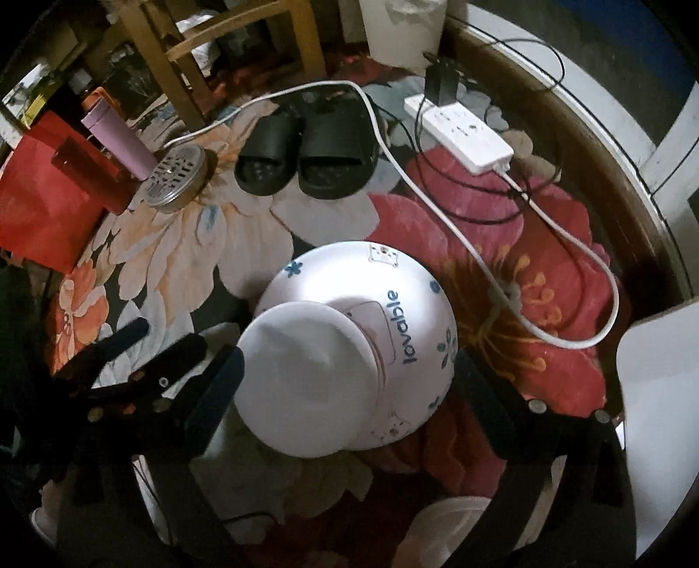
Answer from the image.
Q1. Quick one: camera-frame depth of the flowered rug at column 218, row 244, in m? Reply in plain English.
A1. The z-distance from the camera to the flowered rug at column 218, row 244 is 0.344 m.

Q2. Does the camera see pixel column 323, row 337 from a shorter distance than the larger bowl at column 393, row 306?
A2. Yep

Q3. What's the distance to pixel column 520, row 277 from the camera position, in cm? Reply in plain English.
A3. Pixel column 520, row 277 is at a depth of 27.3 cm.

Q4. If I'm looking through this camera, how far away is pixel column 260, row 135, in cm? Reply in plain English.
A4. Pixel column 260, row 135 lies at roughly 34.0 cm from the camera.

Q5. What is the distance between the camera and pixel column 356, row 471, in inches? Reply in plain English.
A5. The depth of pixel column 356, row 471 is 8.9 in.

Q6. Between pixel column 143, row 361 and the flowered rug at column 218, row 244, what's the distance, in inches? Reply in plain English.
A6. Taking depth into account, pixel column 143, row 361 and the flowered rug at column 218, row 244 are 8.4 in apart.

